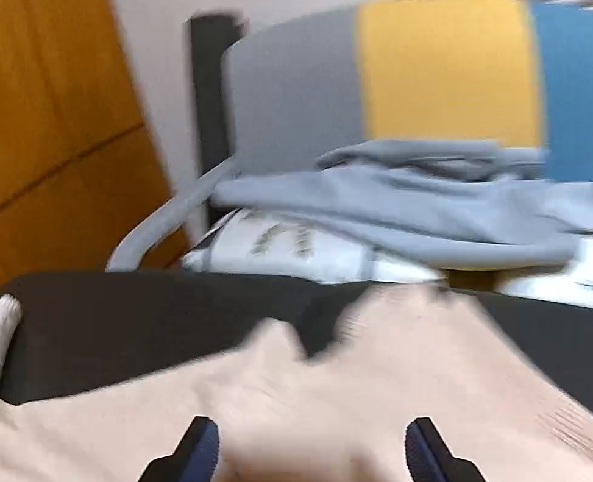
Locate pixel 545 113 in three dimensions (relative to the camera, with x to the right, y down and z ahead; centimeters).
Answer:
(50.5, -29.9, 63.0)

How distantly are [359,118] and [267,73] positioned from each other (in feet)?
0.892

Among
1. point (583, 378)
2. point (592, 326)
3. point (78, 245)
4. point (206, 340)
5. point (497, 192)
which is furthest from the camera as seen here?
point (78, 245)

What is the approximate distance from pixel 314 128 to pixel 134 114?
2.664 feet

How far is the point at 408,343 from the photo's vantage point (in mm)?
263

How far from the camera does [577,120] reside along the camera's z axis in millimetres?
602

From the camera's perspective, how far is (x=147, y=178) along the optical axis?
1376mm

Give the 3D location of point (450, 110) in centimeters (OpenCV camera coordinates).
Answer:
(31.7, -29.2, 72.3)

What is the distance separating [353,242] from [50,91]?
1066 mm

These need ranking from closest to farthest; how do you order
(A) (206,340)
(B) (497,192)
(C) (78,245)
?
(A) (206,340) < (B) (497,192) < (C) (78,245)

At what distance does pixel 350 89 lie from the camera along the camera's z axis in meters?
0.810

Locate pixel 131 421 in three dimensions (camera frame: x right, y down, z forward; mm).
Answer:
(-140, 143, 264)

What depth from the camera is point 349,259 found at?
0.619 meters

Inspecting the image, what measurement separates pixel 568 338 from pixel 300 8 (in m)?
1.089

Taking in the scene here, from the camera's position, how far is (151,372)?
333mm

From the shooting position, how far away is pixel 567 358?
0.236 metres

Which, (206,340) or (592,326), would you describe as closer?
(592,326)

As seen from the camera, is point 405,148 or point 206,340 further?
point 405,148

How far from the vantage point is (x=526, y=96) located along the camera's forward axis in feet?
2.100

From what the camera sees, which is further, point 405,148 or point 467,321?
point 405,148

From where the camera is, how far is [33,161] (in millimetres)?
921

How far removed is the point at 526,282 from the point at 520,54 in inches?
19.43

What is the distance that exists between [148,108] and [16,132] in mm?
574
